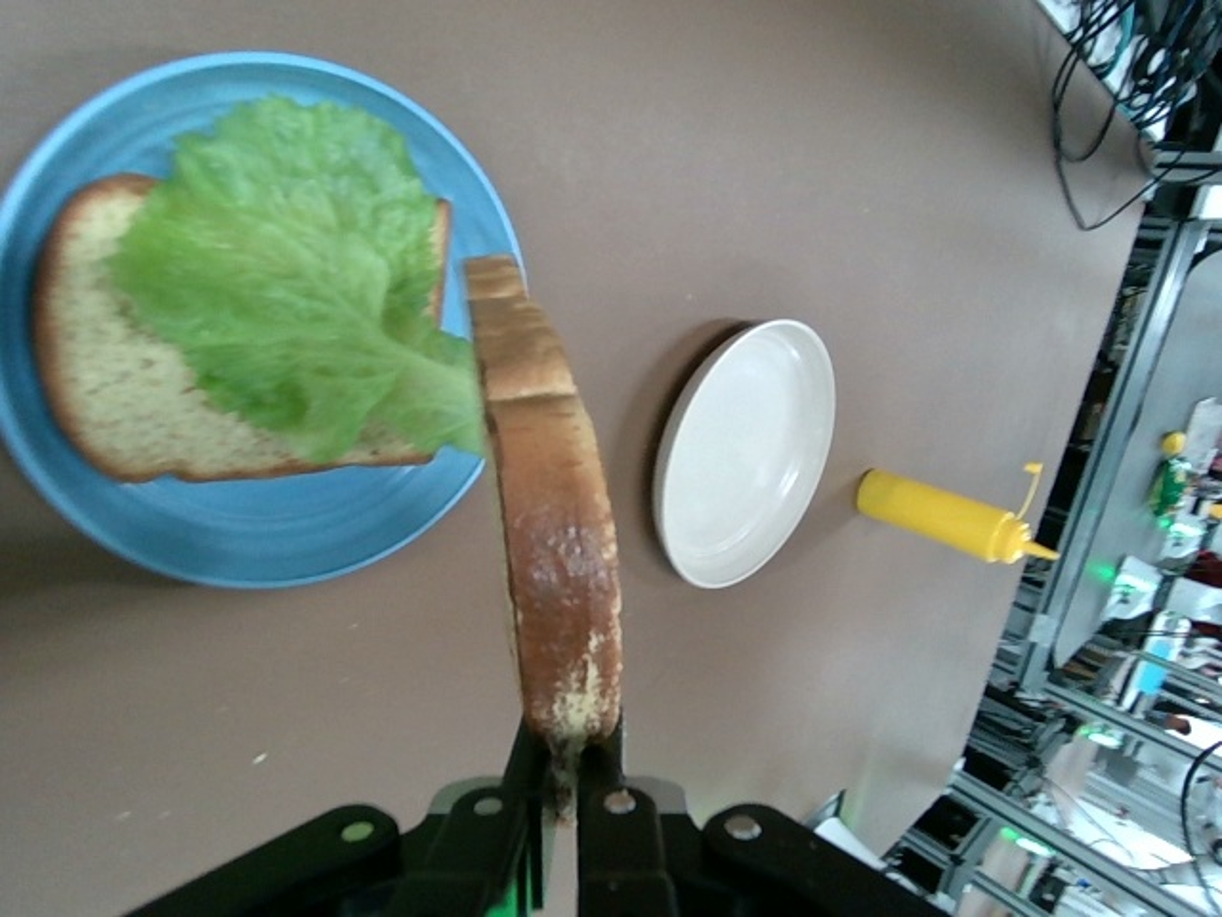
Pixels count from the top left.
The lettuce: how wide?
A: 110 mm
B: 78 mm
A
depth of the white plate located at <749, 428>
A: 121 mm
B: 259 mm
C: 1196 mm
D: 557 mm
D
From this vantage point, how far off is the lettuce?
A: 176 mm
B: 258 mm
B
